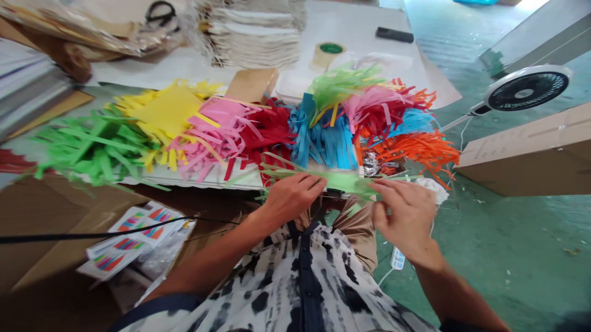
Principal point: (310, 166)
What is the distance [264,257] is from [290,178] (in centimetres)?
30.2

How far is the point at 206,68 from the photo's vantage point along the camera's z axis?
462mm

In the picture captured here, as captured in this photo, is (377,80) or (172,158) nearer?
(377,80)

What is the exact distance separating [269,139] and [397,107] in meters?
0.311

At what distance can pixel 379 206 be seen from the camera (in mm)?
235

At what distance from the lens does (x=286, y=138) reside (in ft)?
1.112

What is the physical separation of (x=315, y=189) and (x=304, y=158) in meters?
0.116

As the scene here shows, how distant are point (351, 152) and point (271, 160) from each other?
19.8 cm

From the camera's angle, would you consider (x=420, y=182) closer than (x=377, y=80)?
No

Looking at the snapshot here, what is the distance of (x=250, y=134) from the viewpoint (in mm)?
327

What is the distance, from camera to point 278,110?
348 millimetres

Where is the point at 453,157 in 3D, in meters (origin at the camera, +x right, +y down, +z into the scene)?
(0.348, -0.029, 0.352)

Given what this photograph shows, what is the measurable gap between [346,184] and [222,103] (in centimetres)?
37.6

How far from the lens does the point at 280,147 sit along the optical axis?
0.349m

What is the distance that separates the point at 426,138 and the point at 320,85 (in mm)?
308

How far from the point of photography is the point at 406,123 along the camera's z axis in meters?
0.351

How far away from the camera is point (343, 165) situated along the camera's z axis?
1.156 feet

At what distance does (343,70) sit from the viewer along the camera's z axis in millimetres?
298

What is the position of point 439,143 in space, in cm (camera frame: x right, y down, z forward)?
(31.8, -7.6, 35.8)

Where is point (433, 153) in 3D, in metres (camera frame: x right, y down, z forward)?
(0.304, -0.044, 0.357)
